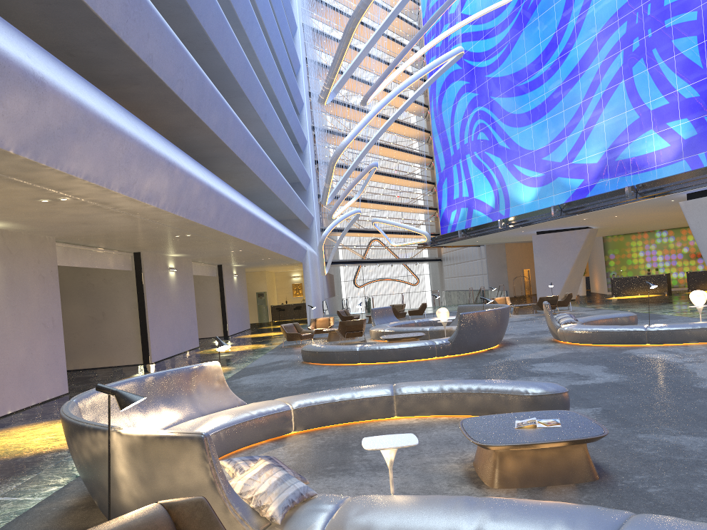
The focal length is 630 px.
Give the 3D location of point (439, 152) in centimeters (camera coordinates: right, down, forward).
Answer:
(598, -785, 4442)

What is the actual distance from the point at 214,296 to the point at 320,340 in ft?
31.2

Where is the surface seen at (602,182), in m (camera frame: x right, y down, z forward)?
(11.03, -3.63, 28.07)

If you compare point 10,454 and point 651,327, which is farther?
point 651,327

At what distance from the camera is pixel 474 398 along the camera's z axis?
7788 mm

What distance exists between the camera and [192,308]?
24298 millimetres

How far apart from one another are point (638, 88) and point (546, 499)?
24.7 m

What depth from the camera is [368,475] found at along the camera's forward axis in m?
5.85

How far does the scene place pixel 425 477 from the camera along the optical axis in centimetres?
563

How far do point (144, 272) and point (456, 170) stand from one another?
27.0m

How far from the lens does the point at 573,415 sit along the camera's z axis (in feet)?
19.3

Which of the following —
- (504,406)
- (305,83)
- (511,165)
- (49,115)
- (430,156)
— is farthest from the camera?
(430,156)

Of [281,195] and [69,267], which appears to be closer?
[69,267]

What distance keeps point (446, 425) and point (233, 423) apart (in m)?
2.55

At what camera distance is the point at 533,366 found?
11.8m

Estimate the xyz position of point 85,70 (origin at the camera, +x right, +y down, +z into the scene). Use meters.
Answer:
(-5.55, -4.02, 13.31)

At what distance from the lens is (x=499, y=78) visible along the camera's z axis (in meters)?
36.0

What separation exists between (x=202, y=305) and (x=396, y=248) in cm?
2907

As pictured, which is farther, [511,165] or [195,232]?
[511,165]

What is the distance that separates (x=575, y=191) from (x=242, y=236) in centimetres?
1808

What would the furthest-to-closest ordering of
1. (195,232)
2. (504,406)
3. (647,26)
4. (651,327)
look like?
(647,26), (195,232), (651,327), (504,406)

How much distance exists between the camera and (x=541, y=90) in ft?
105

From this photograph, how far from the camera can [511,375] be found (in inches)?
432
